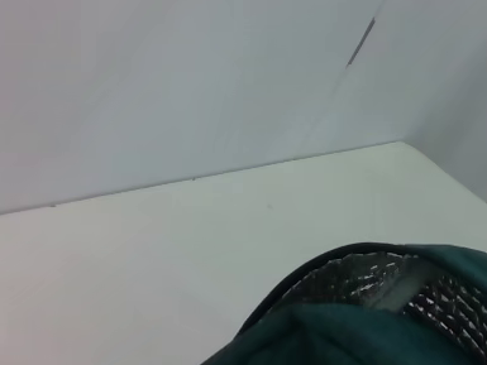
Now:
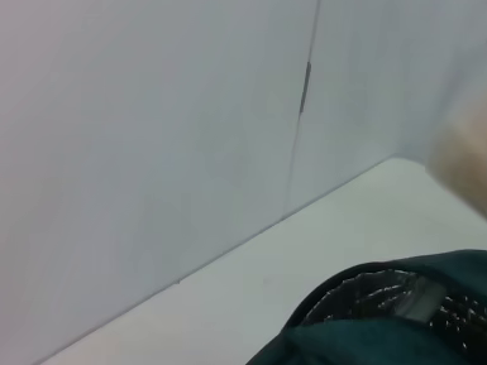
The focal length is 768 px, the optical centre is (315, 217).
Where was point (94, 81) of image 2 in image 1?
out of view
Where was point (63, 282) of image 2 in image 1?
[105, 135]
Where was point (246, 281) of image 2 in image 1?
[251, 200]
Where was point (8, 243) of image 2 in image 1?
[78, 76]
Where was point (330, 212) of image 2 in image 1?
[336, 170]
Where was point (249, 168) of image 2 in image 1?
[288, 98]
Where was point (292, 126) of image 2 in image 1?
[335, 75]
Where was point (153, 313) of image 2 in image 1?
[164, 198]
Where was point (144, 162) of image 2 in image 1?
[211, 52]
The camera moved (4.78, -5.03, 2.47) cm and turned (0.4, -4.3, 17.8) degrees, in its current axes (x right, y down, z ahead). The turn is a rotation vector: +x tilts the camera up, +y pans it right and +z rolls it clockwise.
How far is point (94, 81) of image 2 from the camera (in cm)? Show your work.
In image 1: out of view, so can't triangulate
Depth by eye ≈ 42.0 cm
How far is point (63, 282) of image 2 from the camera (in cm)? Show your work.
In image 1: (105, 135)
Lens distortion: small
Corrected for the turn = (105, 135) rotated by (-0.4, 4.3, -17.8) degrees = (151, 200)
Disparity in x = 151 - 63 = 88 px
Pixels from centre = 151 - 315 = -164 px
Depth = (focal length · move right - pixels from centre · move ahead) / disparity = (768 · 4.78 - (-164) · 2.47) / 88 = (3671.04 - (-405.08)) / 88 = 4076.12 / 88 = 46.3 cm
